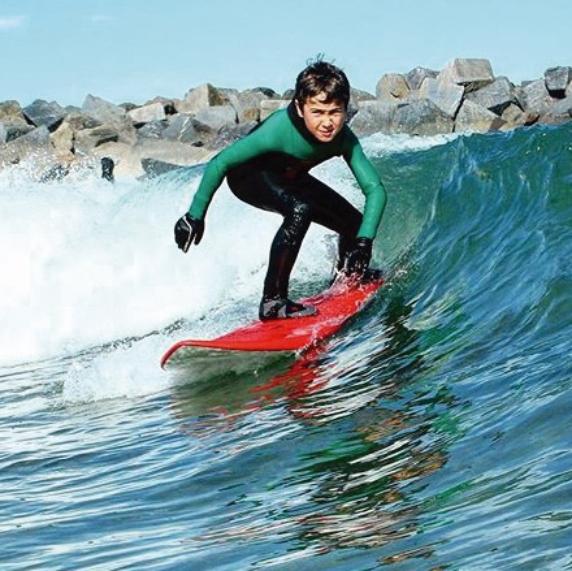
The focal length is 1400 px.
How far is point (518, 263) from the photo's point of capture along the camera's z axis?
27.2ft

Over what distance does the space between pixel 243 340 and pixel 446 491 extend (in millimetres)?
3074

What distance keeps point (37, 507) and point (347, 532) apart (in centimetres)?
168

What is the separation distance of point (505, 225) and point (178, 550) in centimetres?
517

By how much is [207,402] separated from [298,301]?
1876mm

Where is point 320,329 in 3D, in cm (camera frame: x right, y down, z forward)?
(19, 25, 793)

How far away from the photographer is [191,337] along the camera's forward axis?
8506 mm

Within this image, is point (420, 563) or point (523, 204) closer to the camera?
point (420, 563)

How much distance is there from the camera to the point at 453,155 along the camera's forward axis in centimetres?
1202

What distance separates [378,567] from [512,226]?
544 cm

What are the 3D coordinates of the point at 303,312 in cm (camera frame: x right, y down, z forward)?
(10, 15, 798)

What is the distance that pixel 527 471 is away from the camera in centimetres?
464

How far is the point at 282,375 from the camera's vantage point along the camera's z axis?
7448 millimetres

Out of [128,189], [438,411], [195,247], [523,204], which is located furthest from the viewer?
[128,189]

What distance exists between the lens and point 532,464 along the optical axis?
15.4 feet

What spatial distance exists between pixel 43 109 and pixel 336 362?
21.7 m

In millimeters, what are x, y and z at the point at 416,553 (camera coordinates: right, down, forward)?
(375, 768, 4030)

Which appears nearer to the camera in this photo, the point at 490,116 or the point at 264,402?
the point at 264,402

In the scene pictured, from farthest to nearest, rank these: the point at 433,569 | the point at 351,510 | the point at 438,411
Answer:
the point at 438,411 > the point at 351,510 > the point at 433,569

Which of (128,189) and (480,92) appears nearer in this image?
(128,189)

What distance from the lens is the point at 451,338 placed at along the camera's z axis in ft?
24.1

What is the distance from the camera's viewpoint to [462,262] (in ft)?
29.9

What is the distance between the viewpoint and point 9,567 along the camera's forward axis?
15.4 feet
